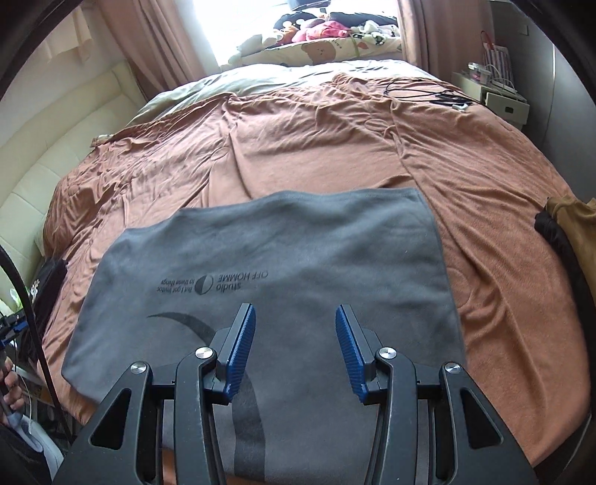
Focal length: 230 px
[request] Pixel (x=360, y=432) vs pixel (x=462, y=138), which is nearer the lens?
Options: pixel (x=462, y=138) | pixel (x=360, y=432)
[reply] pixel (x=360, y=432)
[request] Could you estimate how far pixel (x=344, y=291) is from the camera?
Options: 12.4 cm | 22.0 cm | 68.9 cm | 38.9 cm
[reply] 22.0 cm
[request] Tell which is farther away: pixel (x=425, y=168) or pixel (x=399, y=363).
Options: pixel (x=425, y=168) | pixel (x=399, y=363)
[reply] pixel (x=425, y=168)
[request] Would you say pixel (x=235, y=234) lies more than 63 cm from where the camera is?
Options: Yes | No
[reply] No
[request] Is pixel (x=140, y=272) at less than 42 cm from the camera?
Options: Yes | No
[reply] Yes
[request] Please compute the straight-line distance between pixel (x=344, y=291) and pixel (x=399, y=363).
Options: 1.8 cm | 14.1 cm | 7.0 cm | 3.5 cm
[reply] 14.1 cm
